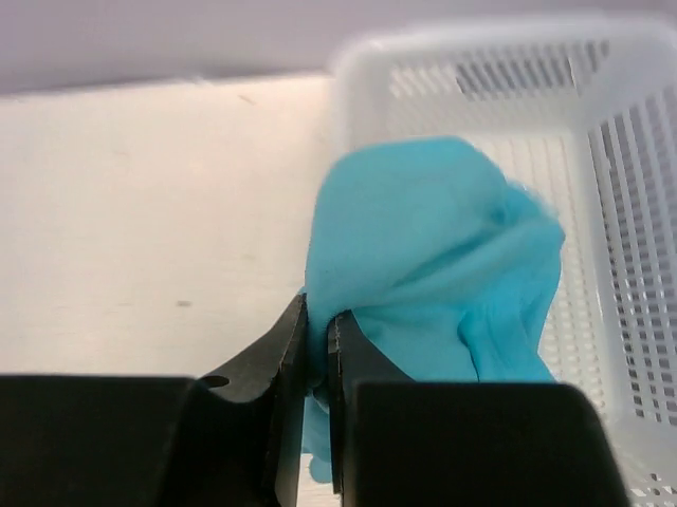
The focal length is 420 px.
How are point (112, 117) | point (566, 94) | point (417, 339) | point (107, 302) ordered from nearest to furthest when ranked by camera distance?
point (417, 339)
point (566, 94)
point (107, 302)
point (112, 117)

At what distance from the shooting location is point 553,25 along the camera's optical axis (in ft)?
1.05

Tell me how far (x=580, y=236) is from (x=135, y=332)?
427 millimetres

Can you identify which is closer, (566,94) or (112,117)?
(566,94)

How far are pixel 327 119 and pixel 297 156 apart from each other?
0.05 metres

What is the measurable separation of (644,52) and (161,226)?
1.438ft

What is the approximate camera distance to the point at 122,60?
1.240 ft

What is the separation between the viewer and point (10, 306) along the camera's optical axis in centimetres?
39.6

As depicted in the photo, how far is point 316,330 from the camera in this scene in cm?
12.5

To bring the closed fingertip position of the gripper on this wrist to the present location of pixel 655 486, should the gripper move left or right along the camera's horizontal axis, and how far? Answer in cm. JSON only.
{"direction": "right", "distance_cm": 2.9}

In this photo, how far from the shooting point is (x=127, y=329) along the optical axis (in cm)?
38.8

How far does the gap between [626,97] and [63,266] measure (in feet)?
1.74

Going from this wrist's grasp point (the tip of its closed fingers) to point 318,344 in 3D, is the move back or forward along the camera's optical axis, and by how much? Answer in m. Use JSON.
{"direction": "back", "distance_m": 0.026}

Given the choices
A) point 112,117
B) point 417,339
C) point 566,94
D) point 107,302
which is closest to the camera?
point 417,339

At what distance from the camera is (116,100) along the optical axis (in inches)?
16.79

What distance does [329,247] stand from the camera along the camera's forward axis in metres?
0.14

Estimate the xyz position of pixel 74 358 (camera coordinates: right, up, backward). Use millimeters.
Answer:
(-248, -93, -385)

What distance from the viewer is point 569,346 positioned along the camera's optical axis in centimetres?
36.9

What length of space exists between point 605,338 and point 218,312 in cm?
35.4

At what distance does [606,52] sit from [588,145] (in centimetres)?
9.3

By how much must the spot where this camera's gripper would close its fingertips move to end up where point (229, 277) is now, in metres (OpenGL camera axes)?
(-0.098, 0.000, -0.244)

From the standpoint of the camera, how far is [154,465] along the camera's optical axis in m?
0.03

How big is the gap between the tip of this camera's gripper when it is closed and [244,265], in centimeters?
26.0

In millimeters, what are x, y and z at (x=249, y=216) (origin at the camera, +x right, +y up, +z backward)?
(-87, 43, -404)

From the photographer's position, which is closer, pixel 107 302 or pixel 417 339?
pixel 417 339

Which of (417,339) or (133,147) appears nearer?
(417,339)

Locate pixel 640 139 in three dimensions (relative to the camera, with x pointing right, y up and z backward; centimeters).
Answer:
(25.0, 10.0, -34.0)
